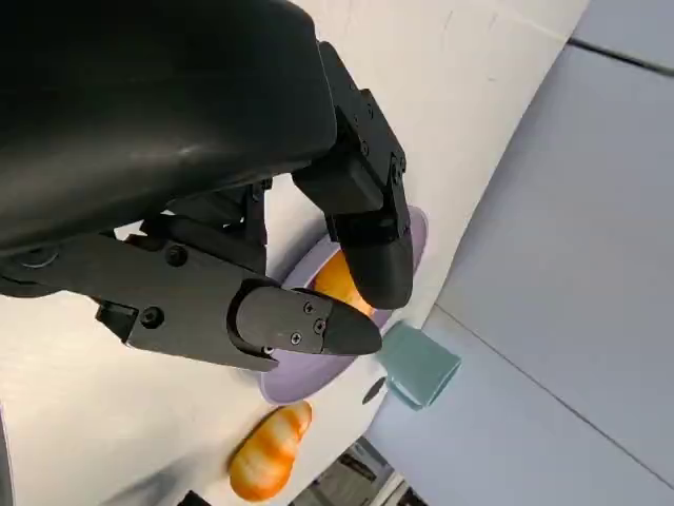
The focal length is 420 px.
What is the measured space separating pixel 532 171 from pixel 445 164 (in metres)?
0.178

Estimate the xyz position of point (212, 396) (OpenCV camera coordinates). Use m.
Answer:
(-0.095, 0.104, 0.300)

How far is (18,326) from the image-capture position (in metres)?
0.160

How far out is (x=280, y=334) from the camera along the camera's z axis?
107 mm

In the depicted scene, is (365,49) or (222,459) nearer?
(365,49)

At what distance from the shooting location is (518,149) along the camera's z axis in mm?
507

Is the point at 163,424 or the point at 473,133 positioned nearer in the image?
the point at 163,424

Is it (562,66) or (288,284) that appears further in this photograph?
(562,66)

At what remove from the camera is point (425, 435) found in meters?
0.731

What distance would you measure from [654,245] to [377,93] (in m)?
0.374

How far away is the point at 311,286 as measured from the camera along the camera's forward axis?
1.001 ft

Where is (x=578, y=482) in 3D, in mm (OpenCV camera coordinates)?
(318, 308, 553)

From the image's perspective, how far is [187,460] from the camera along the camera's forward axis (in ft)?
1.080

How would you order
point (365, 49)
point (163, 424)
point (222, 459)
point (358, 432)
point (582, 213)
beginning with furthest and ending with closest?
point (358, 432) > point (582, 213) > point (222, 459) > point (163, 424) > point (365, 49)

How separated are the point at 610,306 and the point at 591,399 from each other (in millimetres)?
129

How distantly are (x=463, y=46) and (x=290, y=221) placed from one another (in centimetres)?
17.7

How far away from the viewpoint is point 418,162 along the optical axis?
1.115ft

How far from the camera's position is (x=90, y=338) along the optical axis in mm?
189

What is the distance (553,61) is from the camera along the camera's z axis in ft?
1.507

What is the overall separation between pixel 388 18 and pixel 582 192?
36.0cm

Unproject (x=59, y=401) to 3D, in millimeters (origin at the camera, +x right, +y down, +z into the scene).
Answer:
(-136, 71, 197)

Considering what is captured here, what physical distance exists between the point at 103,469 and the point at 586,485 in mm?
584

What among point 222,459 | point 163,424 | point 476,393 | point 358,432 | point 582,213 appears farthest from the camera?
point 358,432
